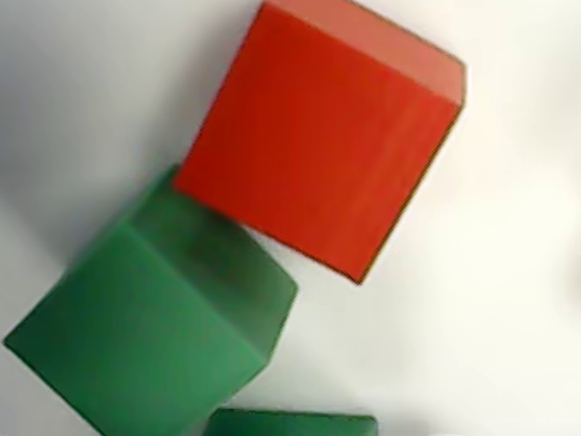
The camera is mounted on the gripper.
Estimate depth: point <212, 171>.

9.1 cm

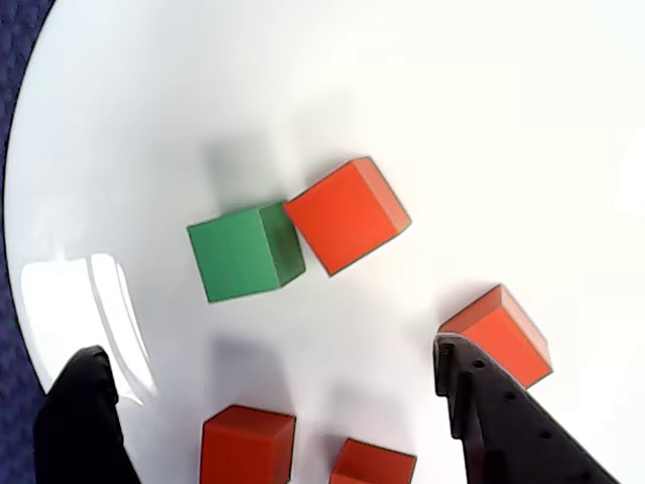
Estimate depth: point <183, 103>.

15.9 cm

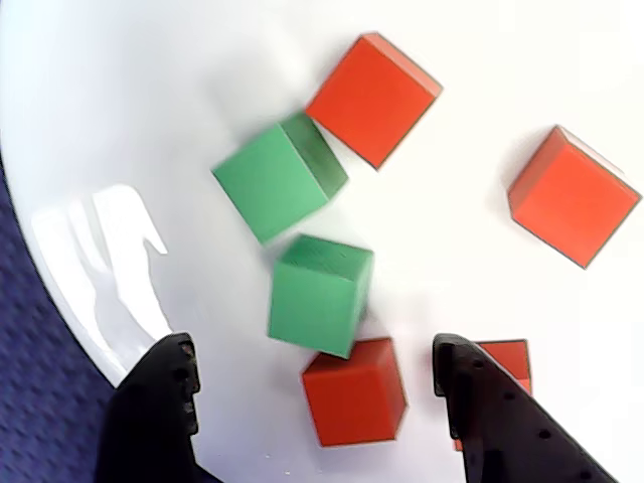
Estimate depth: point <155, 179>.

15.6 cm

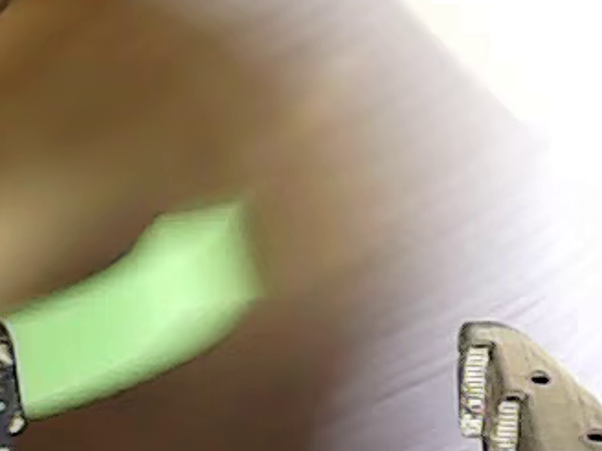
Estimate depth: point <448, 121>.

22.5 cm

